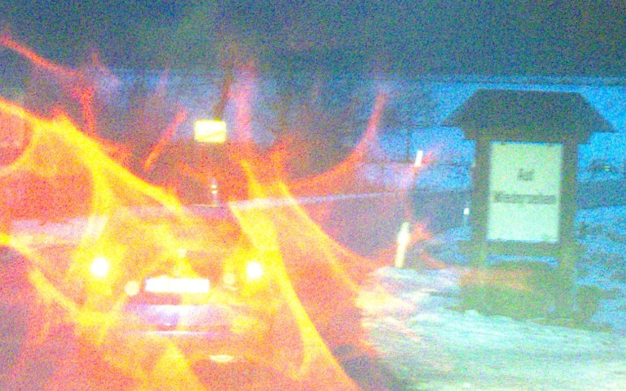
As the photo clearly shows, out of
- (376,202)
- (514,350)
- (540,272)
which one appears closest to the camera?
(514,350)

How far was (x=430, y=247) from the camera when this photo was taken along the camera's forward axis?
143ft

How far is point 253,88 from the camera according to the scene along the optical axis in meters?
68.4

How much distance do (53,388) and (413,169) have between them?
2595 cm

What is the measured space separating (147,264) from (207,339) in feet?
2.54

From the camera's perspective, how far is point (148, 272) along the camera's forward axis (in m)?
18.0

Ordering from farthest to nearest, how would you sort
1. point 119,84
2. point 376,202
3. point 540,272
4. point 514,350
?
1. point 119,84
2. point 376,202
3. point 540,272
4. point 514,350

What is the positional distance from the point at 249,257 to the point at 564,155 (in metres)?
10.8

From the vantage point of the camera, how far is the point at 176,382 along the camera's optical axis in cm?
1799

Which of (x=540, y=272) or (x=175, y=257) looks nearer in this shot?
(x=175, y=257)

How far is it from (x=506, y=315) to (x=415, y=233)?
51.9ft

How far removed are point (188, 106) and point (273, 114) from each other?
2.60 meters

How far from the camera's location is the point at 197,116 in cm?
6840

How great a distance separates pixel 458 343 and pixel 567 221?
4309 mm

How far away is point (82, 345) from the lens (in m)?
18.0

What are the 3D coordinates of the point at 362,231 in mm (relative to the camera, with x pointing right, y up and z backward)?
(969, -693, -43504)

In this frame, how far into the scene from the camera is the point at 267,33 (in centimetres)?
6850

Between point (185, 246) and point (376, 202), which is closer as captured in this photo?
point (185, 246)

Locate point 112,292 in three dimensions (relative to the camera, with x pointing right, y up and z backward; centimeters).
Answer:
(-162, -78, -1803)

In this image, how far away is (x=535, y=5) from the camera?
2128 centimetres

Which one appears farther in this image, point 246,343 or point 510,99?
point 510,99

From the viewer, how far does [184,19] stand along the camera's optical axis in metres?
68.3

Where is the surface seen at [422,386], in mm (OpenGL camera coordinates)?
(926, -1610, -18944)
